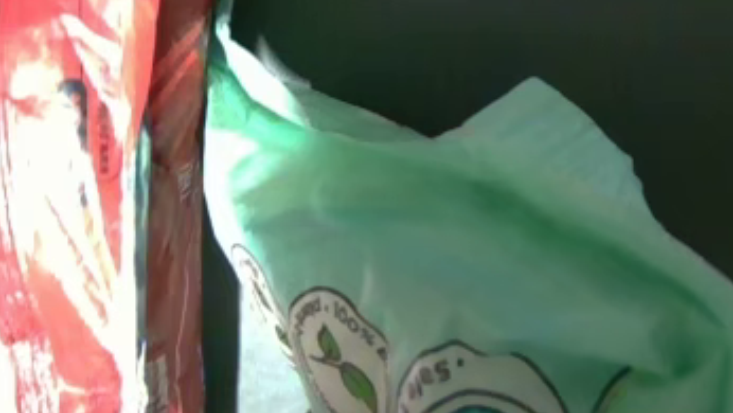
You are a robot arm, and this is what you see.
If I'm looking through this camera, how far away is pixel <96, 314> (meters)? Tell me briefly.
0.082 m.
Where along the depth axis is pixel <403, 217>, counting from the camera (meters)? Tell me briefly.
Looks like 0.071 m.
Compute the depth of pixel <426, 200> in camera coordinates. I need it in meters. Tell me briefly.
0.072 m.
Tell me how far into the scene pixel <79, 358> sits, measured from the camera. I need it in meters. Tell me briefly.
0.085 m or so.
Camera distance of pixel <1, 191> (meters)? Tell me briefly.
0.074 m or so.
Work out how far pixel <227, 75> is from the camera's viewpoint. I need it in meters. Tell me briefly.
About 0.085 m from the camera.
